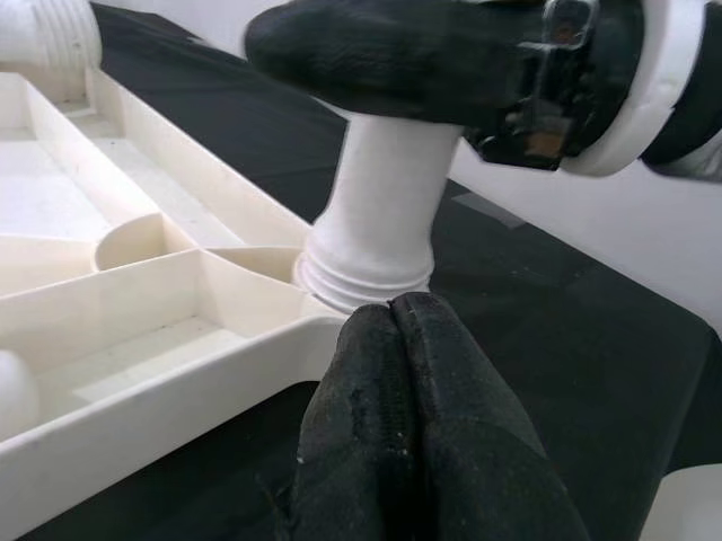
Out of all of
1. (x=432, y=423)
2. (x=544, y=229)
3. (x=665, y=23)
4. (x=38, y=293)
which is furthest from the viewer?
(x=544, y=229)

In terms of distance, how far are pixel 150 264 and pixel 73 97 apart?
25.2cm

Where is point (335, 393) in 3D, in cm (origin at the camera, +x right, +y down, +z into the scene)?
(-0.4, 1.8, 6.5)

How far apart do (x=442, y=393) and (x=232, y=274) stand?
13.4 cm

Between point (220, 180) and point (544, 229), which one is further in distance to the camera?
point (544, 229)

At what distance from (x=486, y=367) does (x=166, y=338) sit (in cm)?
14.7

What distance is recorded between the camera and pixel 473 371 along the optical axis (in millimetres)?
66

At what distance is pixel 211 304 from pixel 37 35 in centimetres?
23.7

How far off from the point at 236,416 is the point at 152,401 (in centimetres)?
4.2

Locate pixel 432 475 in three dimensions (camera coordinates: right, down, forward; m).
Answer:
(0.008, 0.025, 0.056)

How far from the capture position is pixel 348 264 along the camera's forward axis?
0.516ft

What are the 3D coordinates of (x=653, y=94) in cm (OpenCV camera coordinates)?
(6.4, -3.9, 10.2)

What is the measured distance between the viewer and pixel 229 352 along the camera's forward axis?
0.135 metres

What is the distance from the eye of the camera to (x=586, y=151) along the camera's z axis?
0.116m

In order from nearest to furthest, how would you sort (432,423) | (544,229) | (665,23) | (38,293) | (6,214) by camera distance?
(432,423) < (665,23) < (38,293) < (6,214) < (544,229)

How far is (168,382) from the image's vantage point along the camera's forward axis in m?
0.119

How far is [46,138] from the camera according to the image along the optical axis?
0.277 metres

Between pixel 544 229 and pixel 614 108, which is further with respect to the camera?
pixel 544 229

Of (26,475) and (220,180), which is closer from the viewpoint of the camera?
(26,475)

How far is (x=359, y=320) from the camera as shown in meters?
0.081

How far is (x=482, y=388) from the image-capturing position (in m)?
0.063

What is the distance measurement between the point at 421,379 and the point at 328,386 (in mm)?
14

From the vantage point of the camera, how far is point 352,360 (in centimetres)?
7.0
